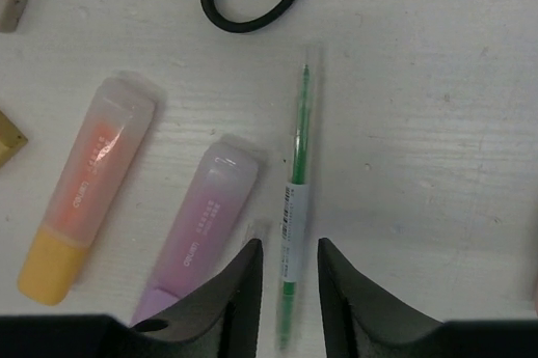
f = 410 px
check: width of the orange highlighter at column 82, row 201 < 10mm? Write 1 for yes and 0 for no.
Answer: 0
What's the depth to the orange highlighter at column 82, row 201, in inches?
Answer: ~6.9in
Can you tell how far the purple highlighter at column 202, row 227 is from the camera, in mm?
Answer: ~175mm
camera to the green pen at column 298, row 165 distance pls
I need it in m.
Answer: ~0.168m
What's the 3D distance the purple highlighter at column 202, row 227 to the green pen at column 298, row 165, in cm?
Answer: ~4.9cm
